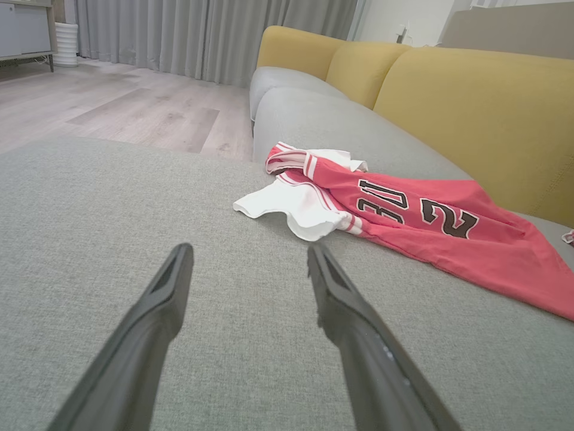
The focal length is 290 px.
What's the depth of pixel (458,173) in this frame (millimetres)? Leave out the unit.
818
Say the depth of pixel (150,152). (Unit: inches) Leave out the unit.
16.6
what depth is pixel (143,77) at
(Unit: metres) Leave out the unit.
2.787
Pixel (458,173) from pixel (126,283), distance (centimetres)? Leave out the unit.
85.0
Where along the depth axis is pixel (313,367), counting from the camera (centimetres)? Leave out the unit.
19.2
